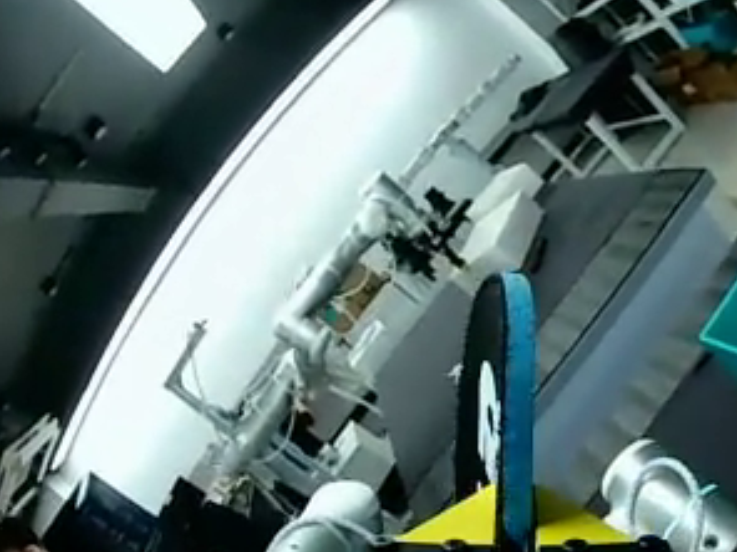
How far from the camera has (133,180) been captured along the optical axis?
165.69 inches

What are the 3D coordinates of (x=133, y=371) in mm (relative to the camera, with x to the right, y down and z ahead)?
(-2461, 910, 4921)

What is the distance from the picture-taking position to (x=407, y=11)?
4515 millimetres

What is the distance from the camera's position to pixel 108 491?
2450 mm

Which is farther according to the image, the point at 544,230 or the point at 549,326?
the point at 544,230

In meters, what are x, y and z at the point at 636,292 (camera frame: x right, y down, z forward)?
(0.687, 0.040, 1.227)

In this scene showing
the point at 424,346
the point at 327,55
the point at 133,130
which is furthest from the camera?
the point at 327,55

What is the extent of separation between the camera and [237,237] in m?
4.77

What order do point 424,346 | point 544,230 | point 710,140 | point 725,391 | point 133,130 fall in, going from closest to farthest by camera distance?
point 725,391 → point 544,230 → point 424,346 → point 710,140 → point 133,130

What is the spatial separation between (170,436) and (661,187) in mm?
5058

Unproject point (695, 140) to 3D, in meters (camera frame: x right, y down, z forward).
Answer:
(2.165, -0.972, 2.969)

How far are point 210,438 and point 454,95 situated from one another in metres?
4.07

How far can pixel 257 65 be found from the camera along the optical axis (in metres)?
4.51

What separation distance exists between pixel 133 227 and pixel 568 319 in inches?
176.40

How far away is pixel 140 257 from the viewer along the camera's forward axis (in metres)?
4.78

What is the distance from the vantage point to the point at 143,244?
4.76 meters

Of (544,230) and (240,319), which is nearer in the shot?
(544,230)

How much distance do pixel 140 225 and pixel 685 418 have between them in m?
4.92

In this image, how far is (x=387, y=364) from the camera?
2.63 m

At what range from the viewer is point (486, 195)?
265.0 centimetres

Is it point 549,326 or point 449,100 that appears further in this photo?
point 449,100

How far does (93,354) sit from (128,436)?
0.91 m

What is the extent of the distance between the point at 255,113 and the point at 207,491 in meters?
3.77
